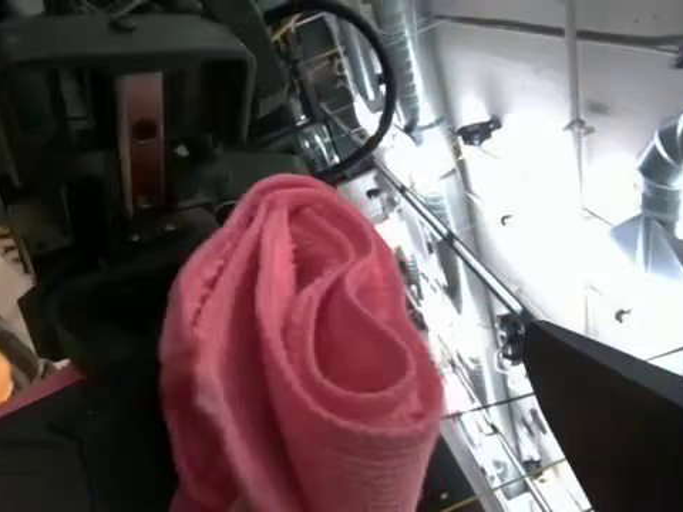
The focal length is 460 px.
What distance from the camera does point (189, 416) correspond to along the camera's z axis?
0.083 metres

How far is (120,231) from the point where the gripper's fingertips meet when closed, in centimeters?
8.1

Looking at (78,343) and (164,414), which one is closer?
(164,414)

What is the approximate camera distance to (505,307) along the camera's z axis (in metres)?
4.092

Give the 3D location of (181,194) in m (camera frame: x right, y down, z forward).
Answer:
(-0.051, -0.020, 0.146)

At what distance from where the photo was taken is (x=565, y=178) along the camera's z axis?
10.933ft

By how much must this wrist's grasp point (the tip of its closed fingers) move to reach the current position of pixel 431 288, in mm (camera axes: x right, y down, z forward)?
(935, 317, 4757)

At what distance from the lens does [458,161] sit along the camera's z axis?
455.6 centimetres

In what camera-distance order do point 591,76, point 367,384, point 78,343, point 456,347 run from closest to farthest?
1. point 367,384
2. point 78,343
3. point 591,76
4. point 456,347

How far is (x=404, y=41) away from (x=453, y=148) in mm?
1093

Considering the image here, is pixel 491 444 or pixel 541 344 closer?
pixel 541 344

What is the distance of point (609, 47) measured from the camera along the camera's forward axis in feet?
8.400

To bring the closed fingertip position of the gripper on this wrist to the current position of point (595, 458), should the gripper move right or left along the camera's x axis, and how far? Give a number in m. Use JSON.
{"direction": "right", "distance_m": 0.037}

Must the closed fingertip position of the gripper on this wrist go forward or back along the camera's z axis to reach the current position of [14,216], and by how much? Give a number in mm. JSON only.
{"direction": "forward", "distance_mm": 47}

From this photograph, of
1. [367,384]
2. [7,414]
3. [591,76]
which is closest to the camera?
[7,414]

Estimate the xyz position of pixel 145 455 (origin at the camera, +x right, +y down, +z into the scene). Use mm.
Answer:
(-32, 32, 73)

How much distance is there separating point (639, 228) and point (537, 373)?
8.474 feet

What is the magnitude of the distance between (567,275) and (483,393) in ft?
5.272

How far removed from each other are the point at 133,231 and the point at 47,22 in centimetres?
5.6

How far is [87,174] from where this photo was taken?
0.117m

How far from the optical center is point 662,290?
231.6cm

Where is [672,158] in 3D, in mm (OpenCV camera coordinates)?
(1324, -390, 1859)

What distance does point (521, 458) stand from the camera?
4306mm

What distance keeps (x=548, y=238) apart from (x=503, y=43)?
1.537 meters

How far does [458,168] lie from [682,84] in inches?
93.47

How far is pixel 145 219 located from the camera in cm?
13.5

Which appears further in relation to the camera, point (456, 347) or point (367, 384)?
point (456, 347)
